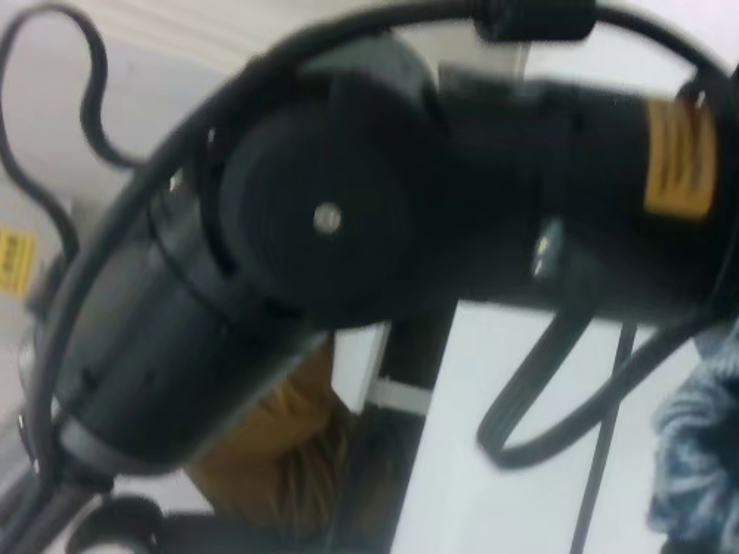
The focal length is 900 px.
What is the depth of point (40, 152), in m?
3.030
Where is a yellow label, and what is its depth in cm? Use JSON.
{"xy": [8, 260], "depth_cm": 310.3}
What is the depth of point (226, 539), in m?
2.203
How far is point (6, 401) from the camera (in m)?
3.192
